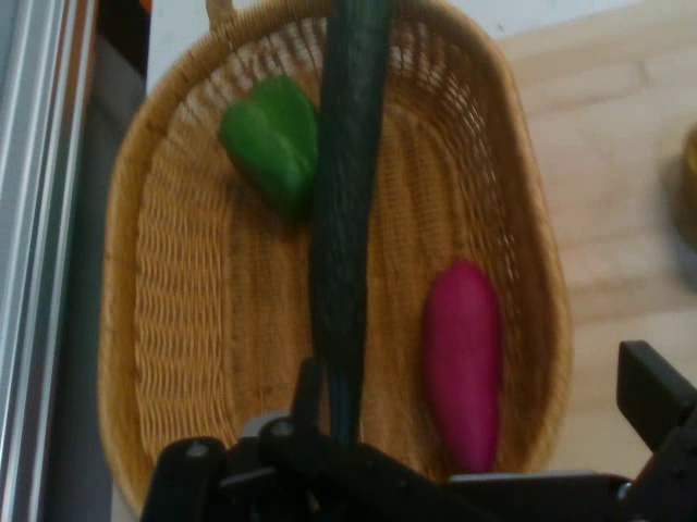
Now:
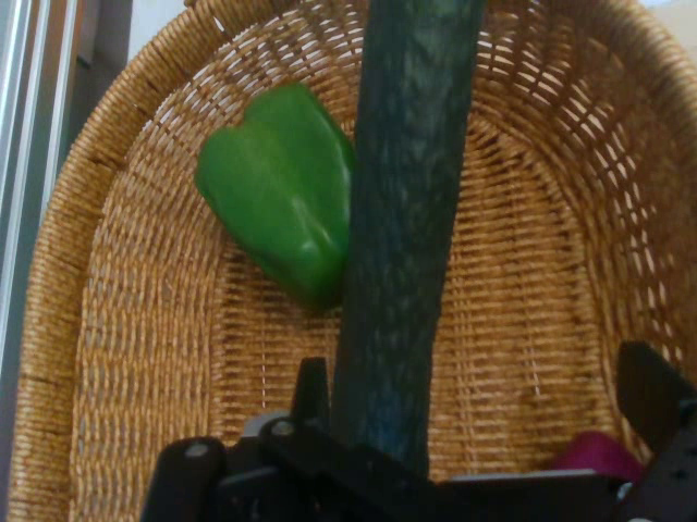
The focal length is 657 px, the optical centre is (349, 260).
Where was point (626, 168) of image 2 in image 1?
[480, 124]
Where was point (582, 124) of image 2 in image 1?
[455, 102]
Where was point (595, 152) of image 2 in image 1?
[462, 118]
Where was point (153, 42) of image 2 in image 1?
[189, 51]
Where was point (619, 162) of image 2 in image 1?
[475, 121]
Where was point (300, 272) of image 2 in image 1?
[287, 185]
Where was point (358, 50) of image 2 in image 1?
[316, 60]
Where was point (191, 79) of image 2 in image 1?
[209, 77]
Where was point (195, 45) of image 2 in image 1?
[215, 55]
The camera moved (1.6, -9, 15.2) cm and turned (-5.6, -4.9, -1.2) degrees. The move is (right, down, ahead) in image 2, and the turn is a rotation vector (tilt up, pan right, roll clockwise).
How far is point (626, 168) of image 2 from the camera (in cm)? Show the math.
Same point in image 1: (480, 124)
Lens distortion: small
With the camera's turn undone = (480, 124) rotated by (5.6, 4.9, 1.2) degrees = (548, 55)
Disparity in y = 55 - 168 = -113 px
Pixels from centre = 55 - 260 = -205 px
Depth = (focal length × move down - pixels from centre × move ahead) / disparity = (657 × (-9) - (-205) × 15.2) / (-113) = (-5913 - (-3116)) / (-113) = -2797 / (-113) = 24.8 cm
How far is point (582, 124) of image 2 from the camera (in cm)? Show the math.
Same point in image 1: (455, 102)
Lens distortion: small
With the camera's turn undone = (455, 102) rotated by (5.6, 4.9, 1.2) degrees = (522, 32)
Disparity in y = 32 - 124 = -92 px
Pixels from centre = 32 - 260 = -228 px
Depth = (focal length × move down - pixels from centre × move ahead) / disparity = (657 × (-9) - (-228) × 15.2) / (-92) = (-5913 - (-3465.6)) / (-92) = -2447.4 / (-92) = 26.6 cm
